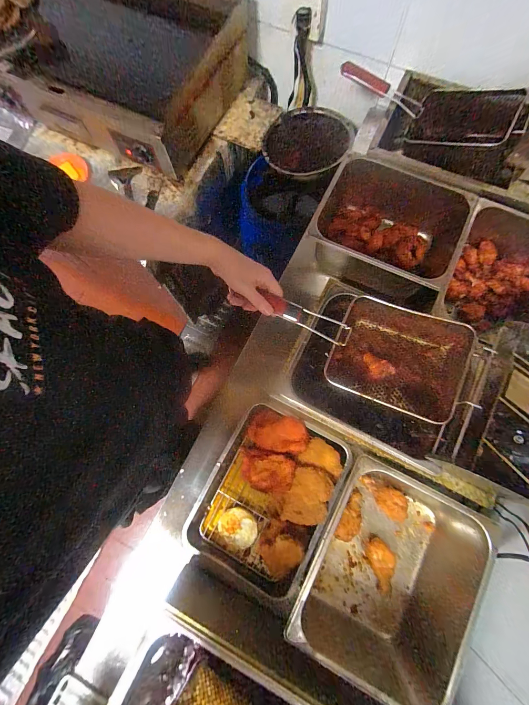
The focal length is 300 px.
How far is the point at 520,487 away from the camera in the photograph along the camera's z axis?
16.32 inches

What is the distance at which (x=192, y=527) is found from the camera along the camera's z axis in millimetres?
635

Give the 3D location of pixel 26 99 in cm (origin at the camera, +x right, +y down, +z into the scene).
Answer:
(-64.1, -68.4, 80.3)

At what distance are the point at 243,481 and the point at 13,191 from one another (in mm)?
607

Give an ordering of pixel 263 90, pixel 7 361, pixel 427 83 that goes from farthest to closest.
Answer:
pixel 263 90 > pixel 427 83 > pixel 7 361

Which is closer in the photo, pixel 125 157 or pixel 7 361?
pixel 7 361

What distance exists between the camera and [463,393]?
1.589 feet

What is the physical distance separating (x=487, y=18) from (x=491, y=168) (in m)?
0.43

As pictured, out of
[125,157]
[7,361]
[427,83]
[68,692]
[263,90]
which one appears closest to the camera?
[7,361]

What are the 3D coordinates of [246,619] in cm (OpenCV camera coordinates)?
(-3.3, 49.5, 55.2)

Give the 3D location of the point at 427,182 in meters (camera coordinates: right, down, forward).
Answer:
(0.382, -0.399, 0.699)

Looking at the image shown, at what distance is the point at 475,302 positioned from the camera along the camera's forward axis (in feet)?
2.41

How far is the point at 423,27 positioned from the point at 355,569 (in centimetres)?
133.8

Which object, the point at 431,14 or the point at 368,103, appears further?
the point at 368,103

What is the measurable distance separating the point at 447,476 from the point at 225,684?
1.583ft

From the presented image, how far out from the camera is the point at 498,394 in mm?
471

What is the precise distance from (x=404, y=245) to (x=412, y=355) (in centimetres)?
34.2

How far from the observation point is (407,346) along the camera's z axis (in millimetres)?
625

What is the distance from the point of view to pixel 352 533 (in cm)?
60.6

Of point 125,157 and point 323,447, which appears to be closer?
point 323,447

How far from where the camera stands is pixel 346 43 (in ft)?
2.77

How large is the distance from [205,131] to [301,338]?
71.2 cm

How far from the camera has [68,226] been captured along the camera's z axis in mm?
358
